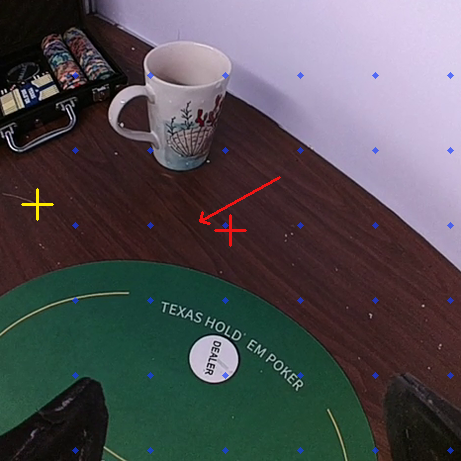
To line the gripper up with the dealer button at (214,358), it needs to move 0.026 m to the left.
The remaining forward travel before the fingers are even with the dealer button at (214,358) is 0.165 m.
